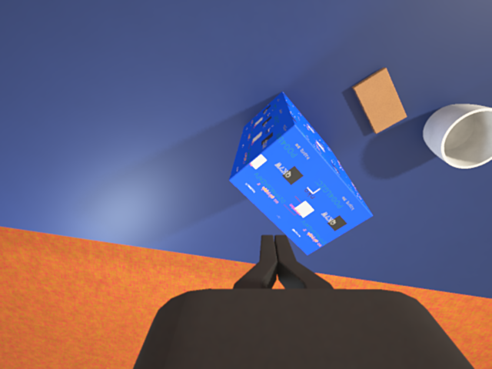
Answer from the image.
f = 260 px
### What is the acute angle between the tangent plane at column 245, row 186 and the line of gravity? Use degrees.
90

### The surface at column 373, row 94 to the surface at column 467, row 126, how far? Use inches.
6.5

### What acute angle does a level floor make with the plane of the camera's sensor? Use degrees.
28

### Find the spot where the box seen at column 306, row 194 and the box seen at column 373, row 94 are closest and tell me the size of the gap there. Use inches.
2.8

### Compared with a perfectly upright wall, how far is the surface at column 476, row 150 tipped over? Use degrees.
4

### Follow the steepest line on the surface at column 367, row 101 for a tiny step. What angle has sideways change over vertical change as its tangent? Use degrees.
90

